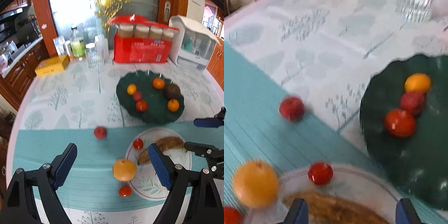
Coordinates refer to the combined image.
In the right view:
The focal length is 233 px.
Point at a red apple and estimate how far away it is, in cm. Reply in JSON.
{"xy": [292, 108], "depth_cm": 28.8}
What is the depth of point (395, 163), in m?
0.263
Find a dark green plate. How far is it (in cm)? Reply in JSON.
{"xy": [442, 186], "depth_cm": 25.1}
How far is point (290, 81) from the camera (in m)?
0.345
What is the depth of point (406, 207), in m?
0.108
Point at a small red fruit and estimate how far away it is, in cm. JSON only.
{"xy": [320, 173], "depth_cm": 25.0}
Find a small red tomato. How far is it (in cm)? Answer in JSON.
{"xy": [230, 216], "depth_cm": 22.6}
